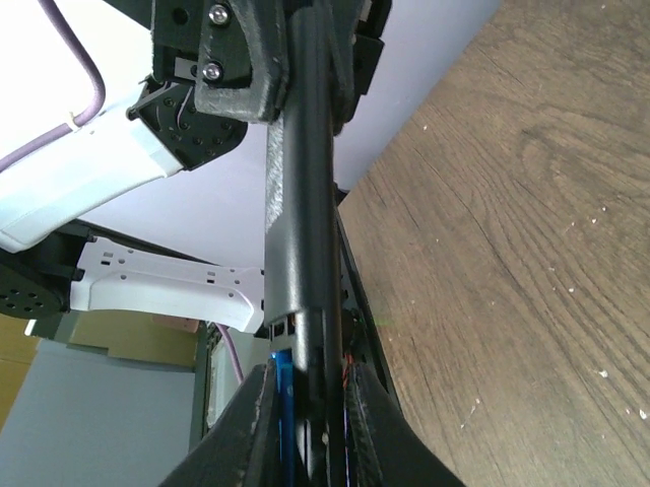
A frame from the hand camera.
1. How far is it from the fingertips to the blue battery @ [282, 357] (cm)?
1.4 cm.
